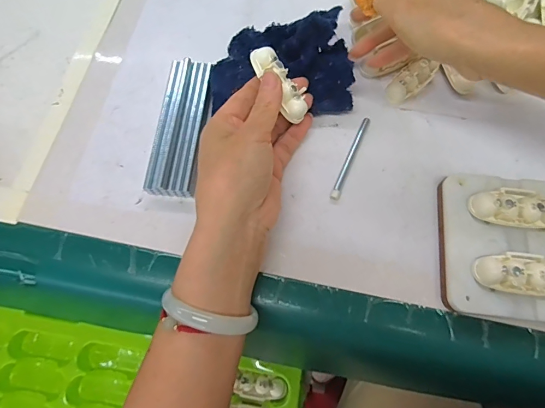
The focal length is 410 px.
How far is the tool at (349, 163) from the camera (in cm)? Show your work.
Opposite edges: (368, 118), (333, 200)
True size across the line of sight ≈ 7.3 cm
Size in the image = sqrt((368 - 333)^2 + (200 - 118)^2) = 89 px
Depth = focal length * true size / size in the image = 410 * 7.3 / 89 = 33.6 cm
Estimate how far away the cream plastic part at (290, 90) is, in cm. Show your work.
Opposite edges: (255, 49), (302, 120)
True size across the line of sight ≈ 6.5 cm
Size in the image = sqrt((302 - 255)^2 + (120 - 49)^2) = 85 px
Depth = focal length * true size / size in the image = 410 * 6.5 / 85 = 31.4 cm
